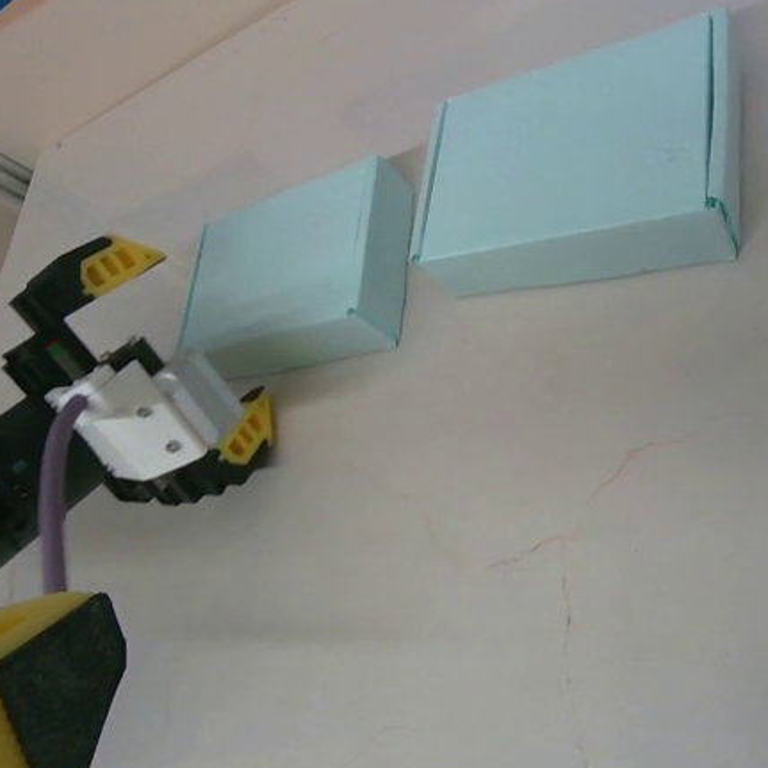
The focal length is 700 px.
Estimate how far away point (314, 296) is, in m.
0.392
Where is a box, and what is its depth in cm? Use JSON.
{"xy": [587, 168], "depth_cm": 31.5}
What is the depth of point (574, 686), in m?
0.282
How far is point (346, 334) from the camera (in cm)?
39.1
